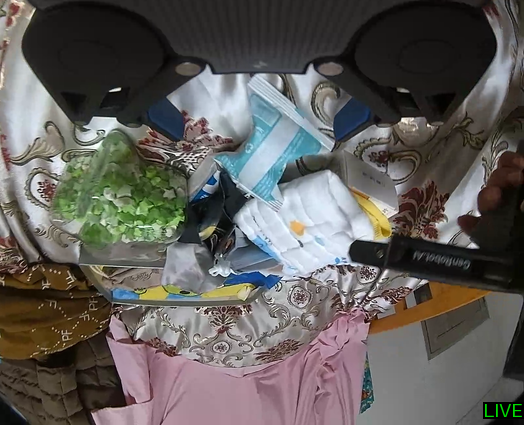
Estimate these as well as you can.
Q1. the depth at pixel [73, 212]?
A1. About 6.5 inches.

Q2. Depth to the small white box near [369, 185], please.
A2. Depth: 8.0 inches.

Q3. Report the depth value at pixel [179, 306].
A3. Close to 21.1 inches.

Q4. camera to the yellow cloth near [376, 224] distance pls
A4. I'd say 8.5 inches.

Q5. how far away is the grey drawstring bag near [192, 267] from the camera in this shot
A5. Depth: 9.6 inches.

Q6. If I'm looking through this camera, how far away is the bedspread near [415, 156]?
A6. Its depth is about 7.6 inches.

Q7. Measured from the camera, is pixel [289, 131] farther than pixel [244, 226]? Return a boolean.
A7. False

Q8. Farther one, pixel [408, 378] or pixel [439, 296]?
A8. Probably pixel [408, 378].

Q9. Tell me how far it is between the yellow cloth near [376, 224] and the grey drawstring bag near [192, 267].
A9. Approximately 7.5 inches.

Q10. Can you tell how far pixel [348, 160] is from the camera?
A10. Roughly 8.0 inches.

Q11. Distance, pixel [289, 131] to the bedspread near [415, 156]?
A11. It comes to 5.3 inches.

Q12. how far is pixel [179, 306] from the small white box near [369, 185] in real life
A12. It comes to 20.7 inches.

